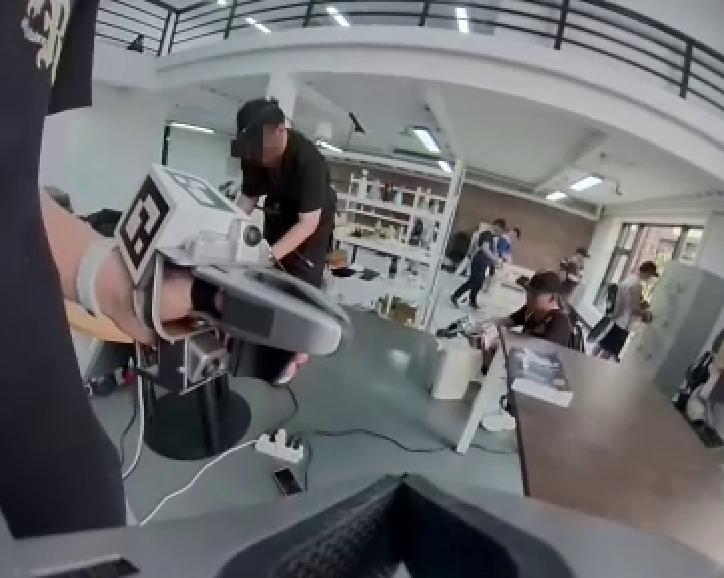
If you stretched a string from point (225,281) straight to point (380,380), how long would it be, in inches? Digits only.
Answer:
79.5
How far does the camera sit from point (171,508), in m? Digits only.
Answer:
0.951
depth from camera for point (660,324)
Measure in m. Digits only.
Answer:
2.624
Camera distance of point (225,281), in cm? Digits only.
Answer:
19.2
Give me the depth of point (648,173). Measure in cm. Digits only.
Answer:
310.1
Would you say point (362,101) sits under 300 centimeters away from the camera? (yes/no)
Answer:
no
